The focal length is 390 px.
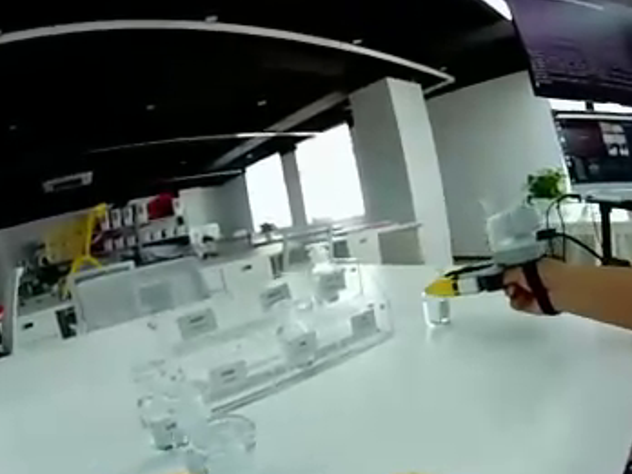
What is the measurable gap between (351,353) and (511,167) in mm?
5003

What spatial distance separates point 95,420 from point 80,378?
0.238 m

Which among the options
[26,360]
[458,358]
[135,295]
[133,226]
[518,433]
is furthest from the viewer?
[133,226]

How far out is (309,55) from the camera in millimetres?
3840

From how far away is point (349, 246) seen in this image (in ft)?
10.967

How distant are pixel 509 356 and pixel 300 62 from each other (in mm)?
4145

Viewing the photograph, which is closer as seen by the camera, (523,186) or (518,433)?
(518,433)

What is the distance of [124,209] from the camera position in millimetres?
5218

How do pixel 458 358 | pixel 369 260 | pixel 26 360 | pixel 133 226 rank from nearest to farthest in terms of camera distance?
1. pixel 458 358
2. pixel 26 360
3. pixel 369 260
4. pixel 133 226

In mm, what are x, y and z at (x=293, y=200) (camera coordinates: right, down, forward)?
(-344, -563, 5915)

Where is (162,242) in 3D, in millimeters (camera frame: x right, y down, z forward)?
(-2266, 38, 5395)

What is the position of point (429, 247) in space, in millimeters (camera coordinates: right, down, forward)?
(1381, 107, 4548)

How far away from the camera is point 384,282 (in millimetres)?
1036

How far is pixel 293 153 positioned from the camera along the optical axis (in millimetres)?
5684

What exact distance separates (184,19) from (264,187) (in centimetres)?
351.7

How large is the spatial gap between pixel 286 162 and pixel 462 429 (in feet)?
18.925

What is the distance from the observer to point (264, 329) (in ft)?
1.576

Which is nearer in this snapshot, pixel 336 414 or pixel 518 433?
pixel 518 433

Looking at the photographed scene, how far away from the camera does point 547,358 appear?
382mm

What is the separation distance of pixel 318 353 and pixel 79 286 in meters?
0.922

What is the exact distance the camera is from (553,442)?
0.762ft

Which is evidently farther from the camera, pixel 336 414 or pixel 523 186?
pixel 523 186

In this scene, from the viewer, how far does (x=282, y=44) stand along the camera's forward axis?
3507 mm
